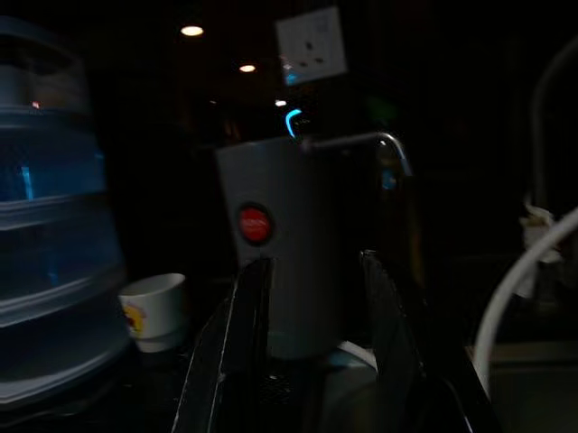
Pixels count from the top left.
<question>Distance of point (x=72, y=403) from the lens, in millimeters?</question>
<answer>Roughly 422 millimeters.</answer>
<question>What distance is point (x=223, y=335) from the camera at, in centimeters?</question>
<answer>Close to 7.2 centimeters.</answer>
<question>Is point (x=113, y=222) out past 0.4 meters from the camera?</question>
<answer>yes</answer>
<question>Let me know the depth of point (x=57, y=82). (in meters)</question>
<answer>It's about 0.481 meters away.</answer>
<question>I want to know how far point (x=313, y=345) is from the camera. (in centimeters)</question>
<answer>Maybe 40.2 centimeters.</answer>
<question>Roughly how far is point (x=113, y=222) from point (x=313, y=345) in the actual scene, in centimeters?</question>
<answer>33.6 centimeters or so.</answer>
